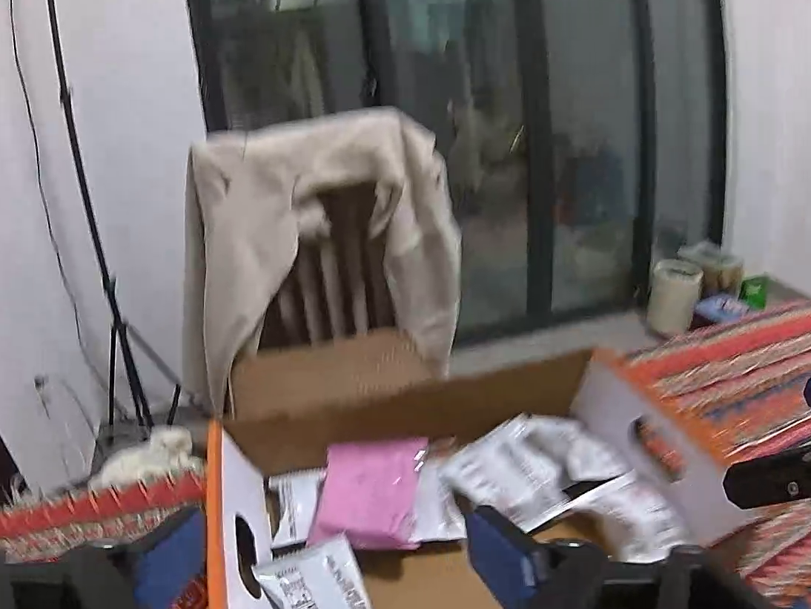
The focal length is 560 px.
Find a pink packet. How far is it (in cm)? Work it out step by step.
Pixel: (369, 492)
Endpoints: (323, 486), (414, 496)
Size in pixels = √((414 − 323)² + (496 − 486)²) = 92 px
True size ≈ 6.4 cm
Depth = focal length × true size ÷ size in pixels = 560 × 6.4 ÷ 92 = 39.0 cm
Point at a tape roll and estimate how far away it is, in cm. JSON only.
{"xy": [674, 278], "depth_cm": 185.9}
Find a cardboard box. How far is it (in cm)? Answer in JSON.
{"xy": [426, 593], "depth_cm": 33.2}
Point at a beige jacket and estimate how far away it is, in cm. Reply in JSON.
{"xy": [250, 184], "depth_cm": 98.1}
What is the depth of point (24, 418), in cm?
111.5
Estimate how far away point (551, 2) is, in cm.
159.0
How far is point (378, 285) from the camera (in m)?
1.13
